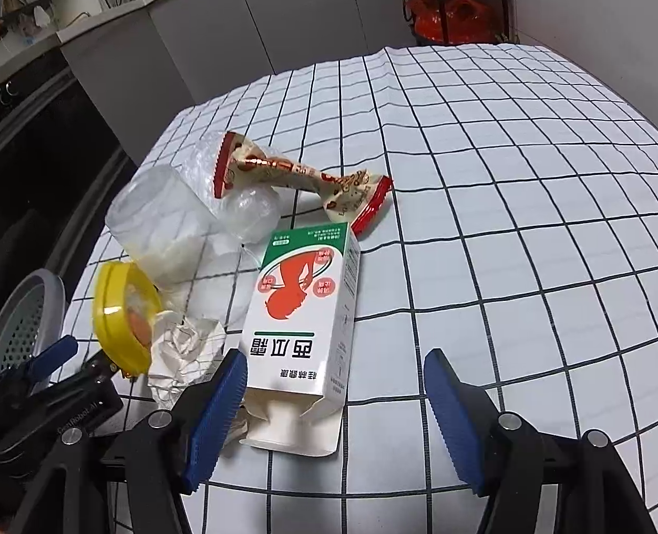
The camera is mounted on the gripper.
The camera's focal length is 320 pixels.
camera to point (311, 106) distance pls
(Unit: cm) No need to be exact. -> approx. 36 cm
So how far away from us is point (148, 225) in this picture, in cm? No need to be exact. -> approx. 14 cm
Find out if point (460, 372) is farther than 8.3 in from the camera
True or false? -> false
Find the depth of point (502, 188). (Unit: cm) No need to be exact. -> approx. 21 cm
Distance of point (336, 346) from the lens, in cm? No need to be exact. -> approx. 15 cm
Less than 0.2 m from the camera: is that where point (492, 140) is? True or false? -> false
